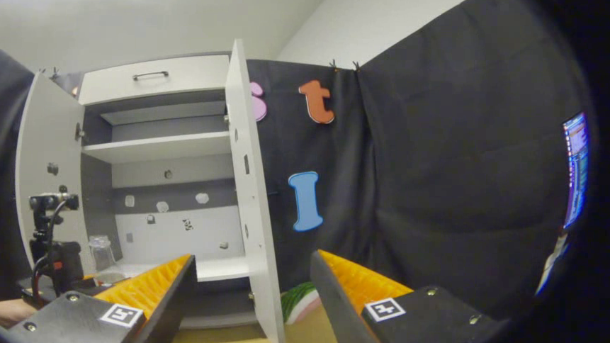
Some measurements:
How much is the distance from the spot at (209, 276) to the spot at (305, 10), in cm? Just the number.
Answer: 256.3
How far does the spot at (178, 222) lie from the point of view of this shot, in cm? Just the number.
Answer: 73.1
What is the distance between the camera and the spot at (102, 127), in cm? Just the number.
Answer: 54.6
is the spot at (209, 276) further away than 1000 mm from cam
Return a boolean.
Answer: False
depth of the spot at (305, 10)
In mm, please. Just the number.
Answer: 1797
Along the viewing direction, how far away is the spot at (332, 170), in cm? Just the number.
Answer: 115.0
